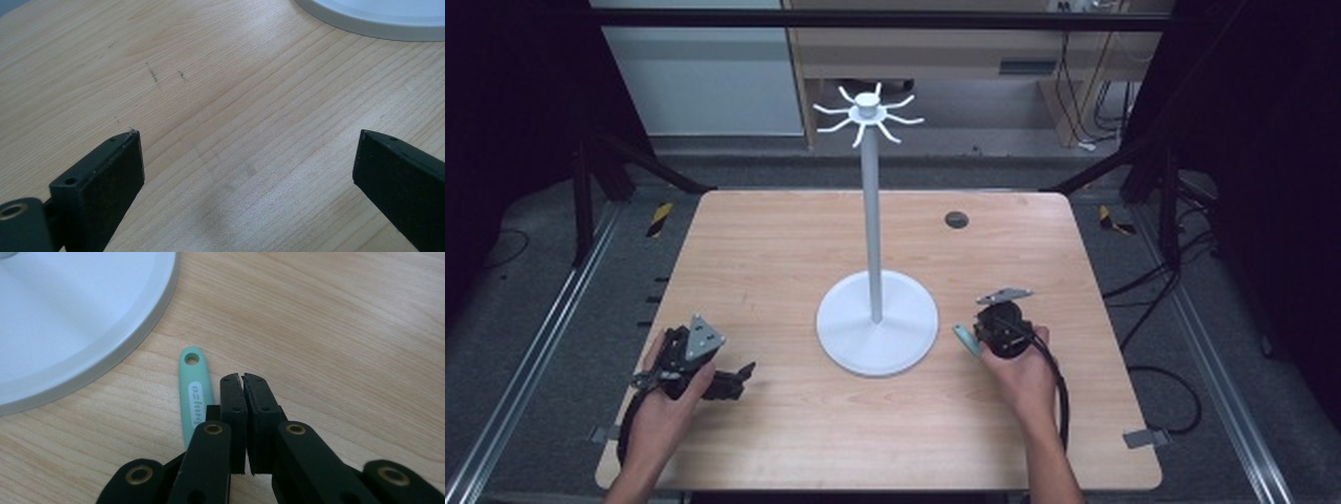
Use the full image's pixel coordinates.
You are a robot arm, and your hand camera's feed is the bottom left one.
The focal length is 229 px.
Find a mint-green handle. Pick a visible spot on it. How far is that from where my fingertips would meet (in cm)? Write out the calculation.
Where the fingertips would meet: pixel (239, 391), depth ≈ 11.2 cm
Mint-green handle: pixel (195, 393), depth ≈ 11.7 cm
Forward = object depth − fingertip depth = 11.7 − 11.2 = 0.5 cm
Right of the fingertips ≈ -2.3 cm
Down from the fingertips ≈ 0.1 cm
Straight-line distance = √(forward² + right² + down²) = √(0.5² + (-2.3)² + 0.1²) = 2.4 cm
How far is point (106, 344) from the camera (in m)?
0.122
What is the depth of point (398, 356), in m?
0.138
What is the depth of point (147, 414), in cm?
12.0
